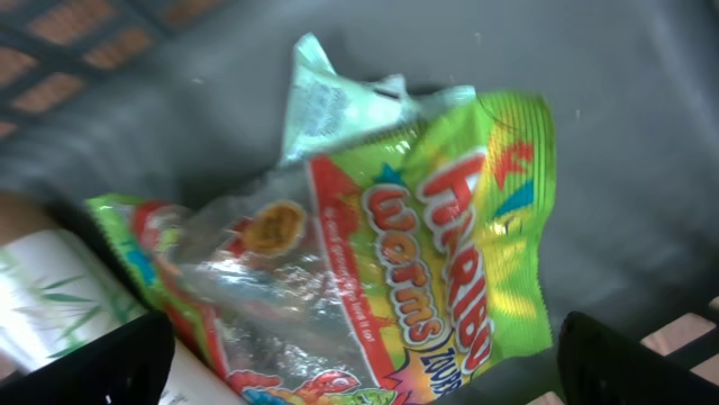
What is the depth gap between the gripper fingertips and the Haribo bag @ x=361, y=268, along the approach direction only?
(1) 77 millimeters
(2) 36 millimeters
2
